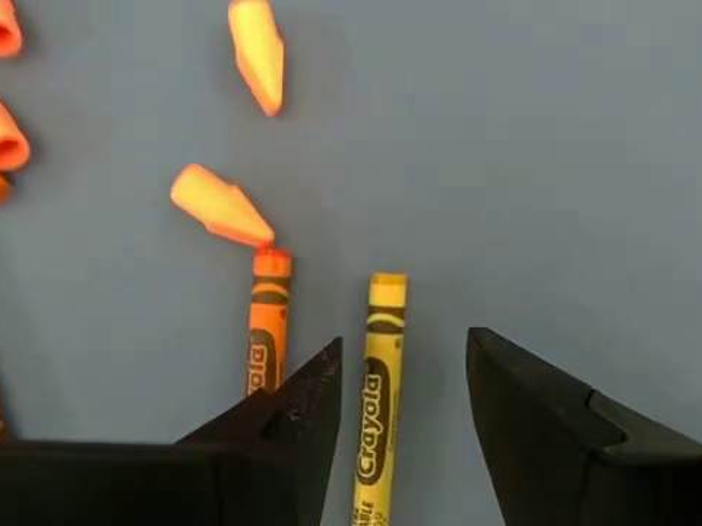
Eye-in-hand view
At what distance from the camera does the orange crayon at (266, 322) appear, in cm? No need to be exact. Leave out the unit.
11
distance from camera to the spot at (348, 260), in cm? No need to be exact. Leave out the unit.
12
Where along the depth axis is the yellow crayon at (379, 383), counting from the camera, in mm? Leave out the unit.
106
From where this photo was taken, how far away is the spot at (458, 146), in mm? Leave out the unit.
118
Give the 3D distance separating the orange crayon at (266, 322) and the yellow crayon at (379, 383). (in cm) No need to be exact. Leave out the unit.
3
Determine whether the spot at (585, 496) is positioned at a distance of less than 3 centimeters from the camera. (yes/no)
No.
